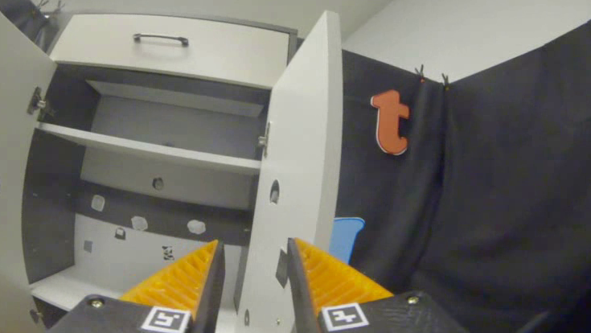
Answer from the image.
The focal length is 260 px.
farther from camera: the spot at <391, 40> or the spot at <325, 108>?
Answer: The spot at <391, 40>.
Where along the depth axis is the spot at <355, 129>, counting from the camera?
Answer: Approx. 86.6 cm.
How much distance separates the camera from the spot at <454, 36>?
Answer: Approx. 136.8 cm.
What's the depth to the spot at <41, 69>?
Answer: Approx. 27.6 cm.
what is distance of the spot at <439, 92> to the camera
Answer: Approx. 105.2 cm.
What depth would a depth sensor at the camera report for the spot at <43, 132>?
Answer: Approx. 34.3 cm.
Any idea how far the spot at <325, 108> is from the spot at <355, 129>?
Answer: Approx. 69.8 cm.
